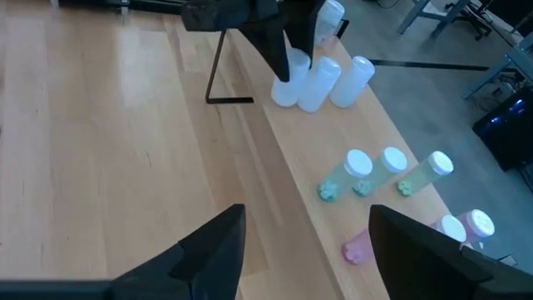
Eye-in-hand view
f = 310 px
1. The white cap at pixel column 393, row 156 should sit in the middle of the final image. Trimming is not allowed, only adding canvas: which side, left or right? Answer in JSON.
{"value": "right"}
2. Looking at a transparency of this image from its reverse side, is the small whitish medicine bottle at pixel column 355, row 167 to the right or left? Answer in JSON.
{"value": "left"}
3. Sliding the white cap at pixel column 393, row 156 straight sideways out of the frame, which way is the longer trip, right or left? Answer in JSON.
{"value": "left"}
